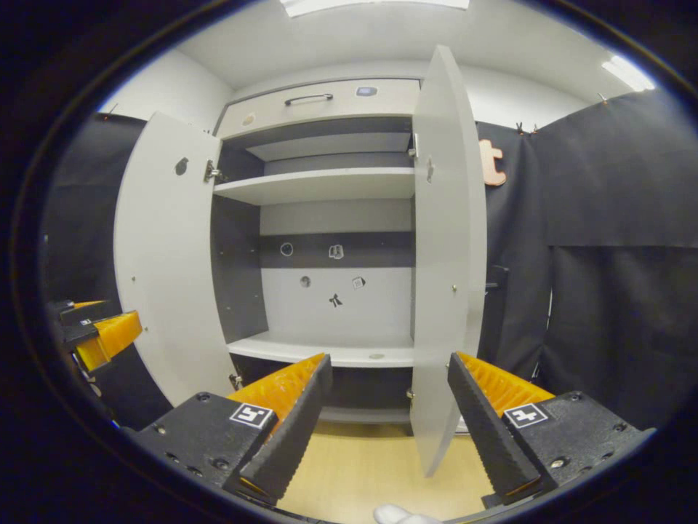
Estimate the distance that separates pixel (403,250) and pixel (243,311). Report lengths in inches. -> 21.1 in.
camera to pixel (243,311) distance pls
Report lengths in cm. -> 64.4 cm.
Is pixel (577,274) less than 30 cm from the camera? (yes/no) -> No.
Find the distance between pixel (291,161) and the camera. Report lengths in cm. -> 71.1 cm.
